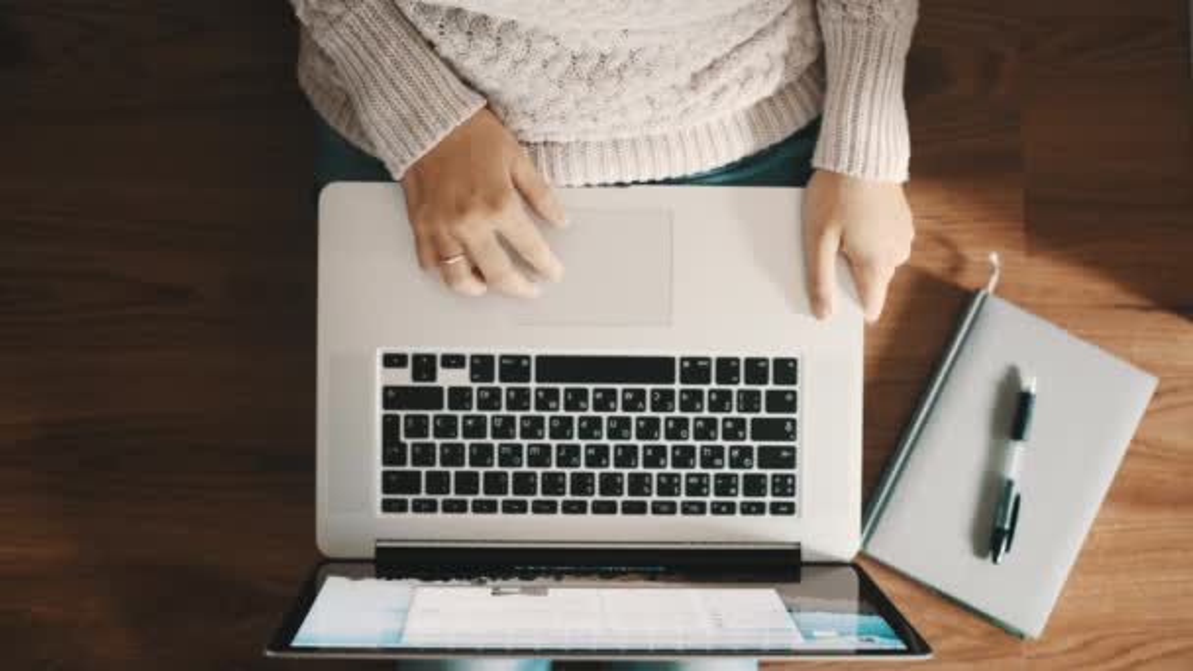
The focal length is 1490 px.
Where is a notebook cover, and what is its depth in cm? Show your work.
Location: (978, 450)
Endpoints: (950, 595), (1064, 332)
Size in pixels = √((1064 - 950)² + (595 - 332)²) = 287 px
True size ≈ 21.5 cm
Distance from the camera = focal length · true size / size in pixels = 1490 · 21.5 / 287 = 111.6 cm
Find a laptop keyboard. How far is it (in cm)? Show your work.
Location: (587, 434)
Endpoints: (379, 430), (795, 438)
Size in pixels = √((795 - 379)² + (438 - 430)²) = 416 px
True size ≈ 27.1 cm
Distance from the camera = focal length · true size / size in pixels = 1490 · 27.1 / 416 = 97.1 cm
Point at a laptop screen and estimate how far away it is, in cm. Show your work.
Location: (597, 617)
Endpoints: (303, 617), (909, 628)
Size in pixels = √((909 - 303)² + (628 - 617)²) = 606 px
True size ≈ 36.7 cm
Distance from the camera = focal length · true size / size in pixels = 1490 · 36.7 / 606 = 90.2 cm
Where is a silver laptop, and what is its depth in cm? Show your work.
Location: (589, 412)
Endpoints: (318, 412), (860, 412)
Size in pixels = 860 - 318 = 542 px
True size ≈ 35.2 cm
Distance from the camera = focal length · true size / size in pixels = 1490 · 35.2 / 542 = 96.8 cm
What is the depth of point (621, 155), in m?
0.972
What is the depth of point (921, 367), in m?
1.155
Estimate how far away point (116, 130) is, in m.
1.161
